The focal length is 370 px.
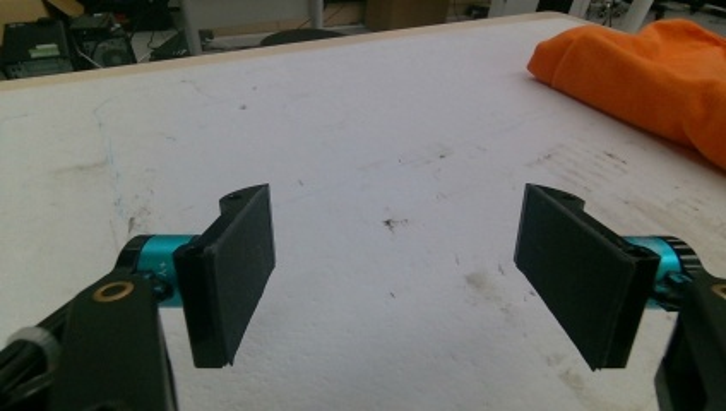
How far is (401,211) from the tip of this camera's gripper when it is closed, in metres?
0.092

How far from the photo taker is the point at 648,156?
26.6 cm

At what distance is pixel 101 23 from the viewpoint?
4.372ft

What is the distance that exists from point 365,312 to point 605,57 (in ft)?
0.954

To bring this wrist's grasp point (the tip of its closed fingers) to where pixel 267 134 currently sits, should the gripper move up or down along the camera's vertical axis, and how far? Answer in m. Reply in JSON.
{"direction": "up", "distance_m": 0.050}

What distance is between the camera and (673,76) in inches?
10.27

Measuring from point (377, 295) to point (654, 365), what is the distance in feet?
0.372

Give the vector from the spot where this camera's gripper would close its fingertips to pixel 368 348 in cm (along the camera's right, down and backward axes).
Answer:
(-0.8, 5.3, -3.2)

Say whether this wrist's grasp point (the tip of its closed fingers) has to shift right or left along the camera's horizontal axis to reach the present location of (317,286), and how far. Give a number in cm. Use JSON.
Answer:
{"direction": "left", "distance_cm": 3.0}

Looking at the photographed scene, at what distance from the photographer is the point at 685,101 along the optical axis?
255 mm

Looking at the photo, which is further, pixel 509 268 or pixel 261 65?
pixel 261 65

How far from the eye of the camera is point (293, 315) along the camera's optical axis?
15.1 centimetres

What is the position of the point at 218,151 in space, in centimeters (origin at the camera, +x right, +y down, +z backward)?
(-9.1, -3.4, -23.2)

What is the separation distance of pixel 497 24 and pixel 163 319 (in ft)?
1.718

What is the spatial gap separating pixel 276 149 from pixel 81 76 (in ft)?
0.638

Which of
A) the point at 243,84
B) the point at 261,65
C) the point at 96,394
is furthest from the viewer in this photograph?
the point at 261,65

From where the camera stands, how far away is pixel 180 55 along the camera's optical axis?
5.958 feet

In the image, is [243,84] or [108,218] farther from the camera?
[243,84]

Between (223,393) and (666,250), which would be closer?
(666,250)

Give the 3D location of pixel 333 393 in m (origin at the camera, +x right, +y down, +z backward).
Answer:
(-0.011, 0.066, -0.130)

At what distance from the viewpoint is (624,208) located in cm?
22.0

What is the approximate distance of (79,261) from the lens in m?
0.163

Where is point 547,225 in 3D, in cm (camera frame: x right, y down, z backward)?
(4.7, 0.5, -9.5)

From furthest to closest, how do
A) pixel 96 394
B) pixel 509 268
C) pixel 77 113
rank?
pixel 77 113 > pixel 509 268 > pixel 96 394

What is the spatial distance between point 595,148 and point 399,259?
0.190 metres

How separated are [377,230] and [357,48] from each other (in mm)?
264

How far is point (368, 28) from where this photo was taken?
2.659m
